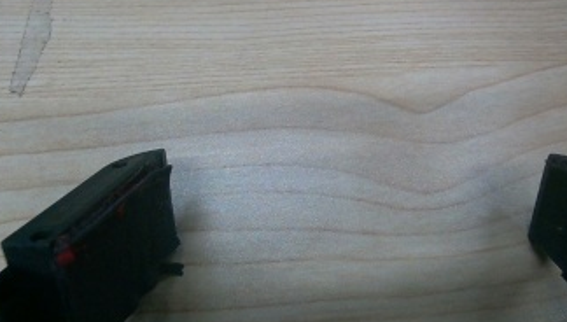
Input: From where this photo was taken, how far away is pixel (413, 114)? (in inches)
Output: 4.2 inches
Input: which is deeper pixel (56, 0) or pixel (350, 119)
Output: Pixel (56, 0)
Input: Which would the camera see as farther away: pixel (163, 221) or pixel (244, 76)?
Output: Pixel (244, 76)
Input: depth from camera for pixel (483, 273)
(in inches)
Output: 3.4 inches
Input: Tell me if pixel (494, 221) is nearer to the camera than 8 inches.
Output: Yes
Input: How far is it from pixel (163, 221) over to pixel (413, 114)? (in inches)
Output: 2.8 inches
